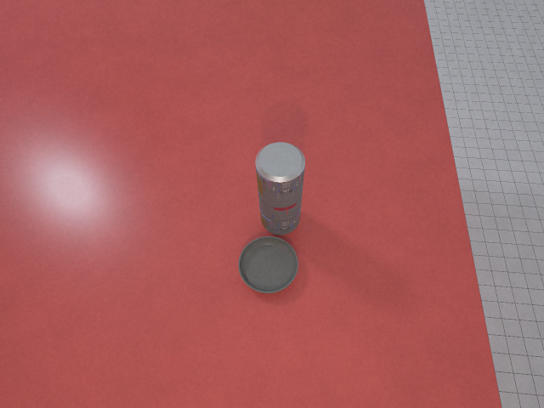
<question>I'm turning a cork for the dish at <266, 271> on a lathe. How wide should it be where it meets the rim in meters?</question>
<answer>0.071</answer>
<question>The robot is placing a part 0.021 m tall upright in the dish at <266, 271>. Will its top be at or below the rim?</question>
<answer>No.</answer>
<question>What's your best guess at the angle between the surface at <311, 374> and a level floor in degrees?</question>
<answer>0</answer>
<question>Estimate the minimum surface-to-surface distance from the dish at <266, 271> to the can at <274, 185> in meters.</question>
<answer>0.008</answer>
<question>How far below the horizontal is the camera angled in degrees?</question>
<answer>60</answer>
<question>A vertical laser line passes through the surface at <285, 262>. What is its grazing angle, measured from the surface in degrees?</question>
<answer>90</answer>
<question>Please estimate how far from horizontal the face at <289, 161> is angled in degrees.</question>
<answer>0</answer>
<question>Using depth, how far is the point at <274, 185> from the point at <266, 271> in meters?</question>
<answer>0.130</answer>
